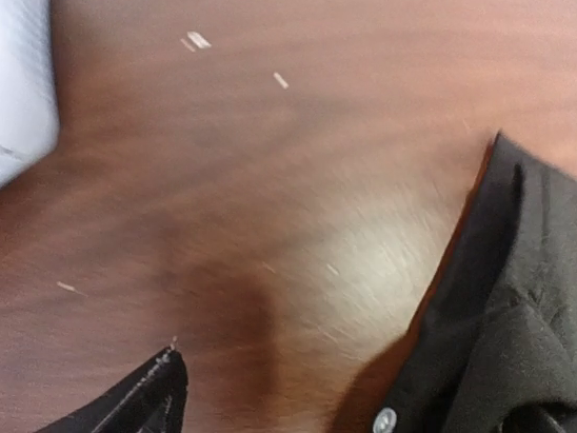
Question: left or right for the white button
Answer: right

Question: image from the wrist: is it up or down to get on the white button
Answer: down

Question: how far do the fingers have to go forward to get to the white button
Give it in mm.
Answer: 13 millimetres

